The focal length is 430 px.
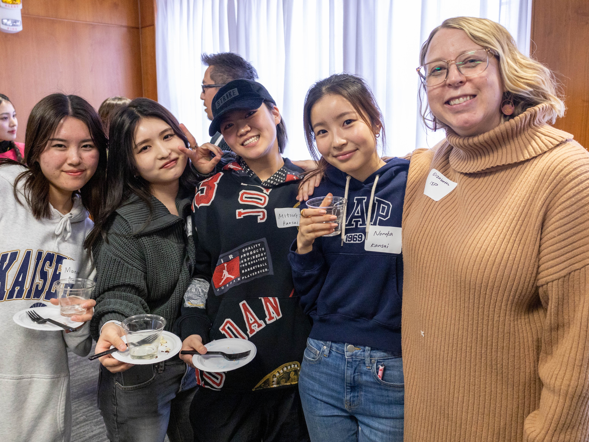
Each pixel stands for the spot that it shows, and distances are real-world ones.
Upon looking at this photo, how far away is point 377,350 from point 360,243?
0.36 meters

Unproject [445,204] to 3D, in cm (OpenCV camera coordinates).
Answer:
(46, -5, 131)

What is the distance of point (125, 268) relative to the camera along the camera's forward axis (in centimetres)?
167

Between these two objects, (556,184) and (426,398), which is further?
(426,398)

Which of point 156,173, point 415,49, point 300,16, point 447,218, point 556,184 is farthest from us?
point 300,16

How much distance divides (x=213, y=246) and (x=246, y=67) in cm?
215

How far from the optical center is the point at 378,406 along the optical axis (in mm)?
1417

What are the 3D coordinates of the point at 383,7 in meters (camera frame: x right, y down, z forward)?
(0.81, -1.95, 3.94)

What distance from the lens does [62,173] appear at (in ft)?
5.59

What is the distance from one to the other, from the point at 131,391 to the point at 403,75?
340 cm

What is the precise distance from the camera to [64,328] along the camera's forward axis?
4.94ft

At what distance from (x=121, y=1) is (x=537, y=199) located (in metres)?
6.88

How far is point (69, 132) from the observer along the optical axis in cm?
170

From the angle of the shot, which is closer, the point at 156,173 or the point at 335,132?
the point at 335,132

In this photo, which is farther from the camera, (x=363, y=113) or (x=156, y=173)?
(x=156, y=173)

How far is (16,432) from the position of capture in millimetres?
1614

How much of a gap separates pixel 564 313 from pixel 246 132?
123cm

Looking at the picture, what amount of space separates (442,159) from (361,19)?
10.3 feet

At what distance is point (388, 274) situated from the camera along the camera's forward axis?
1472 millimetres

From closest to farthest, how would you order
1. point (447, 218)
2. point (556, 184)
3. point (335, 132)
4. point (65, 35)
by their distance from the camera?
point (556, 184) → point (447, 218) → point (335, 132) → point (65, 35)

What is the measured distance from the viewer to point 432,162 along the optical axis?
1.47 m

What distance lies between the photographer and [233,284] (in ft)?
5.46

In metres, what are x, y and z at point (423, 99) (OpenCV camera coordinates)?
(0.47, -0.45, 1.59)
